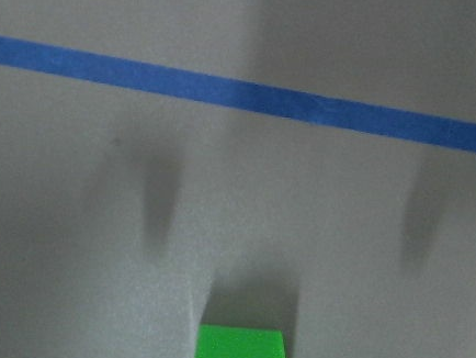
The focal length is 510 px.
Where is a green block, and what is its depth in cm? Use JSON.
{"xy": [227, 349], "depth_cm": 18.4}
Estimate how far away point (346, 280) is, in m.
0.190
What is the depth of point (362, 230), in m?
0.187
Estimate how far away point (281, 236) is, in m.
0.189
